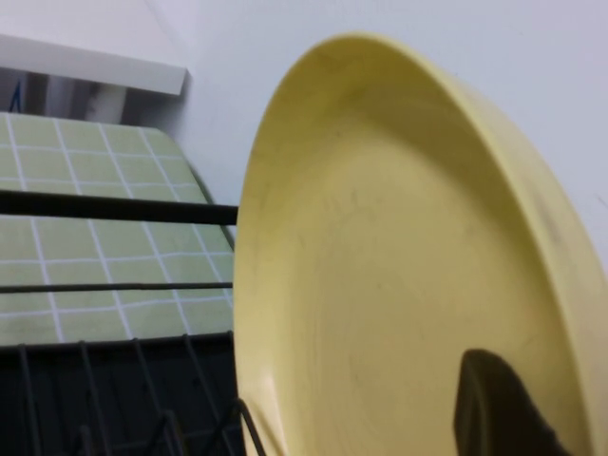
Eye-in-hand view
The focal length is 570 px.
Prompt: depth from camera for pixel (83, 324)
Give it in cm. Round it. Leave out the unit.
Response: 35

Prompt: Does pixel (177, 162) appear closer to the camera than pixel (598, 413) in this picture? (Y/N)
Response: N.

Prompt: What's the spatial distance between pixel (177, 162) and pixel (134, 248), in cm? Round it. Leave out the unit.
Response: 13

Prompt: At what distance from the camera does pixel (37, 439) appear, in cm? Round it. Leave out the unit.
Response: 27

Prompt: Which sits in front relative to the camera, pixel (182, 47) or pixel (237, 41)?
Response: pixel (237, 41)

